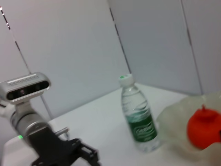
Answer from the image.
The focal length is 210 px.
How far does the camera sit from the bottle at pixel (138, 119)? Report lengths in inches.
It's 17.2 inches away.

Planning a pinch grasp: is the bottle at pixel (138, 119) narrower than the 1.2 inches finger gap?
no

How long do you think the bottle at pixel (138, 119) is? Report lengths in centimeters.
Estimated 17.7 centimeters.

